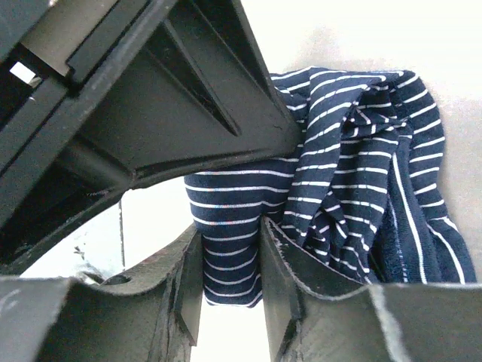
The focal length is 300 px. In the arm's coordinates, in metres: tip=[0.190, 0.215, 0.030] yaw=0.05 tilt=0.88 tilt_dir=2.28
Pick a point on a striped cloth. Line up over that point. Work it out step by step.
Striped cloth: at (355, 197)
Where the gripper would land: (257, 212)
Gap right in the image: about 0.056 m
Gap up in the image: about 0.021 m
Image right, in the arm's axes = (cos(yaw), sin(yaw)) = (cos(0.05), sin(0.05)) = (0.999, 0.050)
Image up, in the arm's axes = (-sin(yaw), cos(yaw)) = (-0.050, 0.999)
Move = gap right * image right + gap up * image up = 0.056 * (0.999, 0.050) + 0.021 * (-0.050, 0.999) = (0.055, 0.024) m
New position = tip + move = (0.190, 0.215) + (0.055, 0.024) = (0.245, 0.239) m
Length of the move = sqrt(0.055^2 + 0.024^2) = 0.060 m
Lined up already (within 0.02 m)? 0.060 >= 0.02, so no
